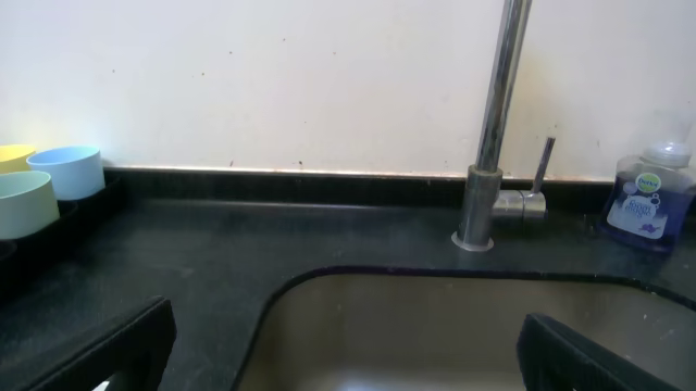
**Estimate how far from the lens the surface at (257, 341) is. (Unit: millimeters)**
Somewhere near 295mm.

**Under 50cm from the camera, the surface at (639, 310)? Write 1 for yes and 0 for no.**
1

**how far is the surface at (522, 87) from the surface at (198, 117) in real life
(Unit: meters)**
Approximately 0.421m.

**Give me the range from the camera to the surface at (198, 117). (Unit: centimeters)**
Looks like 47.6cm.

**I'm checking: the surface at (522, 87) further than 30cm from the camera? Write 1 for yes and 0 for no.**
1

